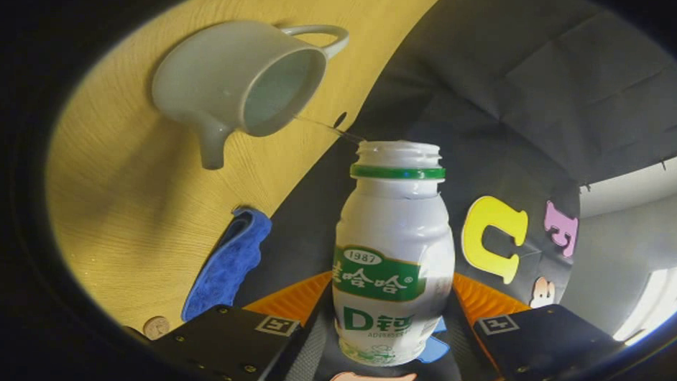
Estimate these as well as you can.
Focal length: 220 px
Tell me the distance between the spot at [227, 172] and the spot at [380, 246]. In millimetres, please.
206
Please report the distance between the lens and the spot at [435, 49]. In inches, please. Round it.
19
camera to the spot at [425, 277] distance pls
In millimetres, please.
80
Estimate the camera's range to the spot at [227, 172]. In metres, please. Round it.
0.22
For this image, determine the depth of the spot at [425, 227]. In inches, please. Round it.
3
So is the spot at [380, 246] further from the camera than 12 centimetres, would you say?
nope
